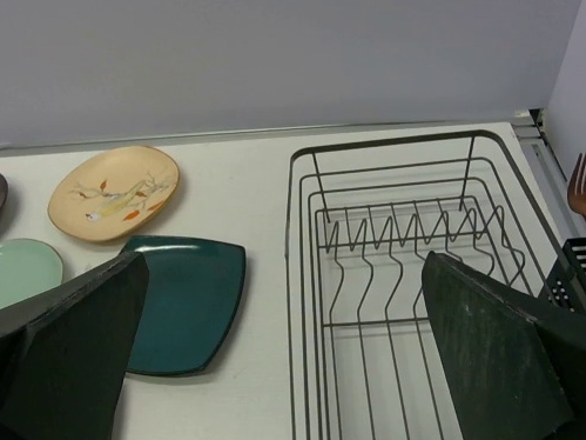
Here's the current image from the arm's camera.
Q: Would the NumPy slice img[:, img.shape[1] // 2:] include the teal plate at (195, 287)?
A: no
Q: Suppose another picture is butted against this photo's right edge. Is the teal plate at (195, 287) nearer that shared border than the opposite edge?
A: no
